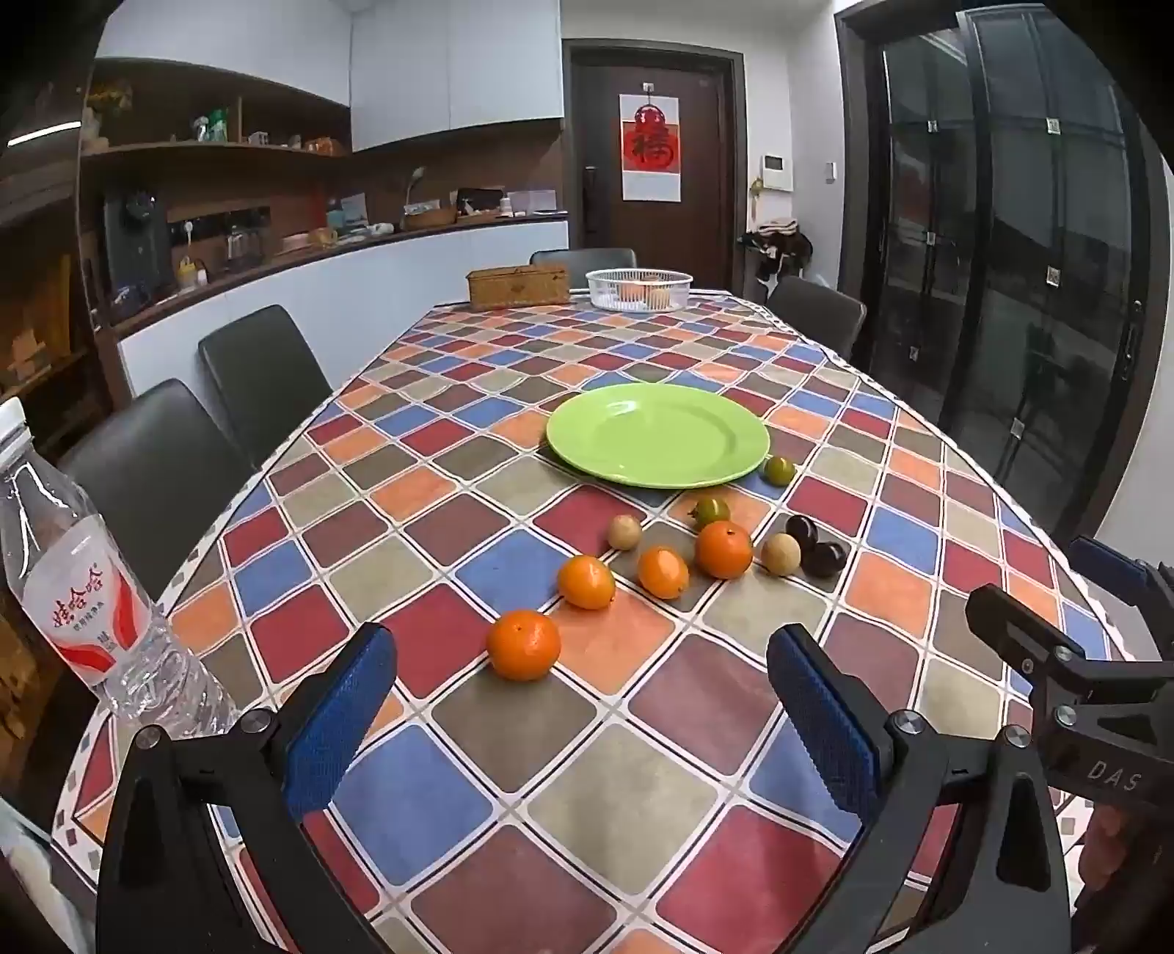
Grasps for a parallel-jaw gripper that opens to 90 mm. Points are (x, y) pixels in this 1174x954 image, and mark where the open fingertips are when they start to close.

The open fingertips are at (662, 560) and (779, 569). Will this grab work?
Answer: No

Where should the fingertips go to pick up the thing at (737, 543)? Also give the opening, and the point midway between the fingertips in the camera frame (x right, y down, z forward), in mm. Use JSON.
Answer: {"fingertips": [[685, 557], [756, 567]], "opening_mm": 51, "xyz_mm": [94, 44, 295]}

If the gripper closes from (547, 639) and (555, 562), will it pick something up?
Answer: No

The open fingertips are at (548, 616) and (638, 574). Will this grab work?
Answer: No

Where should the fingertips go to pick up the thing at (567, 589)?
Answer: [[530, 577], [645, 618]]

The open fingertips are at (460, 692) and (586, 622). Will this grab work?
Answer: Yes

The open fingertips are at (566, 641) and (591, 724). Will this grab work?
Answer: No

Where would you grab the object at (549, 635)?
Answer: [[473, 668], [580, 647]]

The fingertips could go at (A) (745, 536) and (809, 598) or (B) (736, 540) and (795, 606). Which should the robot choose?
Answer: A

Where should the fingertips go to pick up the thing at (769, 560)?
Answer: [[761, 534], [797, 599]]

